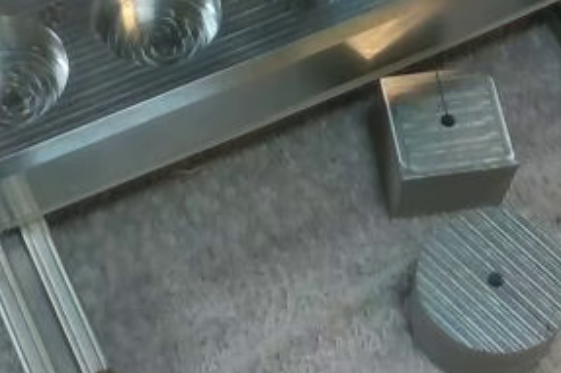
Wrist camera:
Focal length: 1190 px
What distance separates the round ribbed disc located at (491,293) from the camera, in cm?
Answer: Somewhere near 36.8cm.
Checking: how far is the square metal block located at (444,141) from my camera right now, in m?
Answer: Somewhere near 0.391m.
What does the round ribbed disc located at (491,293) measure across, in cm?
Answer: That'd be about 4.7cm.
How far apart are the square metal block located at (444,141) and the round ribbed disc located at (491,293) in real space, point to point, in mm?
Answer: The distance is about 55mm.
